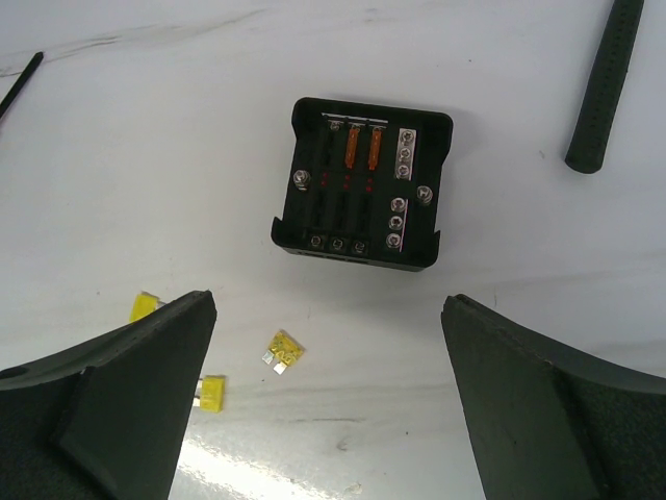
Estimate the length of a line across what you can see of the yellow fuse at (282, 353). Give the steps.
Physical size ≈ 1.8 cm
Endpoints: (270, 343), (293, 363)
Apparent size = sqrt((293 - 270)^2 + (363 - 343)^2) = 30 px
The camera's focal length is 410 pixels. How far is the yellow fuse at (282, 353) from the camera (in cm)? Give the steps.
Distance from the camera = focal length * physical size / apparent size = 410 * 1.8 / 30 = 24.6 cm
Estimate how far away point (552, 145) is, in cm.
24.7
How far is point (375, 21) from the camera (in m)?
0.267
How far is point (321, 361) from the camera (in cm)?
23.8
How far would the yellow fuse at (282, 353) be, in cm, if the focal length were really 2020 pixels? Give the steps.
Distance from the camera = focal length * physical size / apparent size = 2020 * 1.8 / 30 = 121.2 cm
